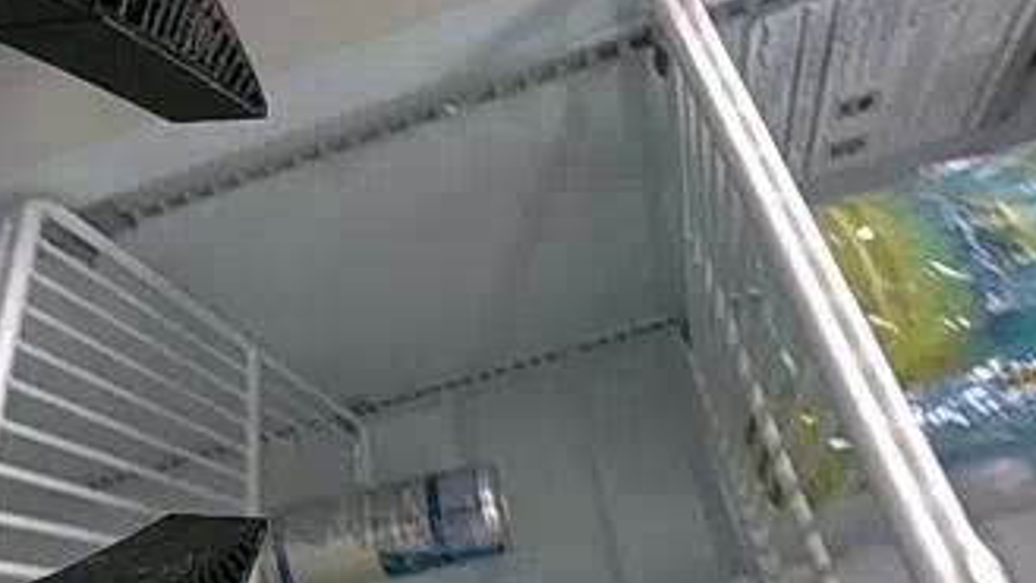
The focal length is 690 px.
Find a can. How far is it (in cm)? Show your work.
Position in the image: (423, 524)
Endpoints: (269, 564), (504, 506)
Span in the image = sqrt((504 - 269)^2 + (564 - 506)^2) = 242 px
Physical span: about 13.0 cm
Depth = focal length * physical span / span in the image = 690 * 13.0 / 242 = 37.1 cm
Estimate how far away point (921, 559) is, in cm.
14.6
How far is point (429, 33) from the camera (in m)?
0.272
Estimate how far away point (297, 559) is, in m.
0.365
